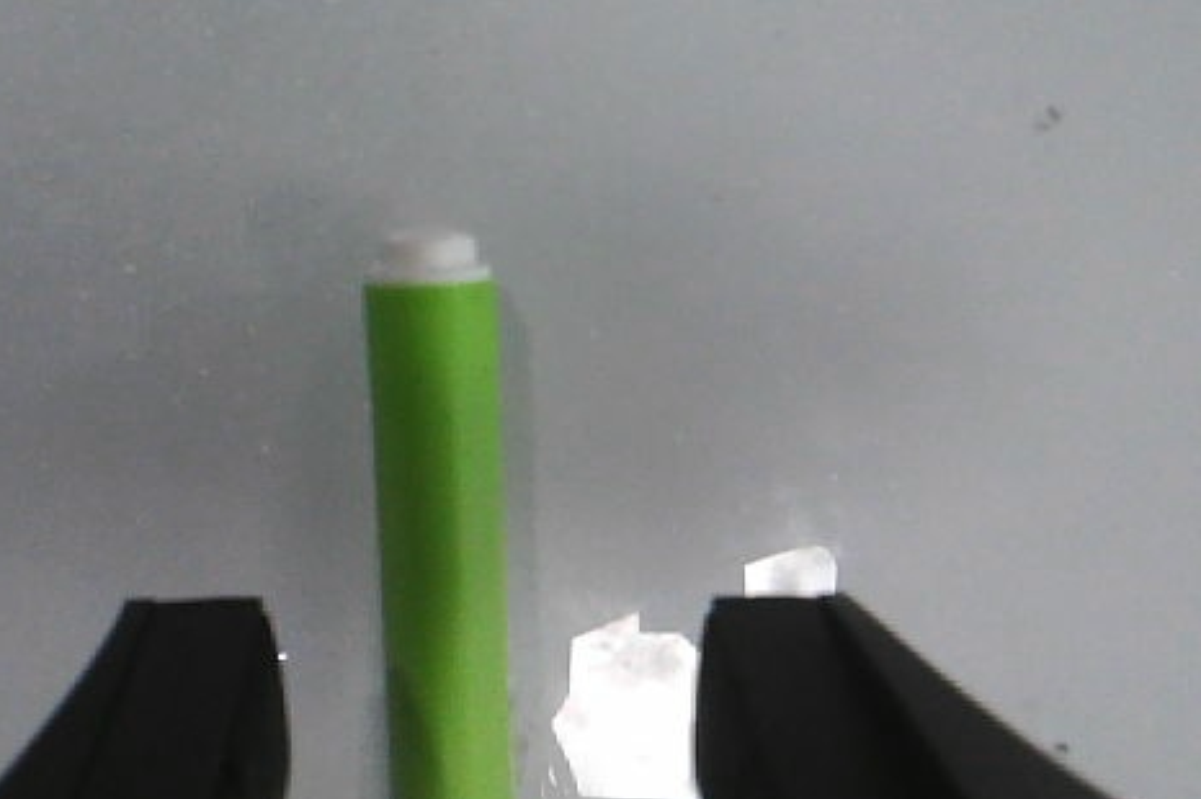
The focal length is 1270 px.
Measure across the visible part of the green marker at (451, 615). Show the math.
Real span ≈ 1.6 cm
Endpoints: (384, 619), (505, 612)
Span in the image = √((505 - 384)² + (619 - 612)²) = 121 px
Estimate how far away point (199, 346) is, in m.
0.165
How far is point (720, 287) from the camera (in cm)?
16.4
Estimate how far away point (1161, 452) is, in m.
0.166
